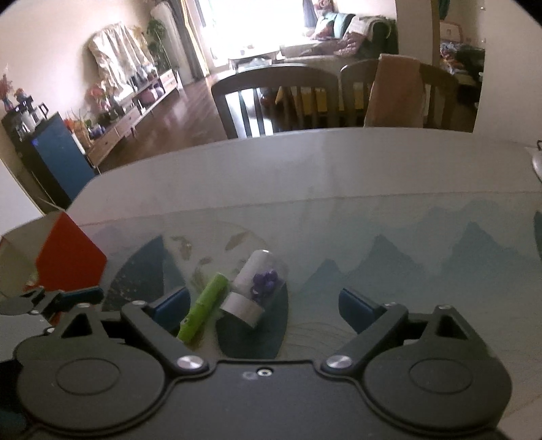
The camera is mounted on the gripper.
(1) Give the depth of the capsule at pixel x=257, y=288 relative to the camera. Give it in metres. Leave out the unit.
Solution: 0.218
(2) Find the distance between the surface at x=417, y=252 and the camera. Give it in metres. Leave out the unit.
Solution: 0.244
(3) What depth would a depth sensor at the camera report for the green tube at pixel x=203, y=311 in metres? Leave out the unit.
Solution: 0.241
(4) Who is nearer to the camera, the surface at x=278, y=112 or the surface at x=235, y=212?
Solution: surface at x=235, y=212
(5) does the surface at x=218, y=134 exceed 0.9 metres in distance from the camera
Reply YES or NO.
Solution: YES
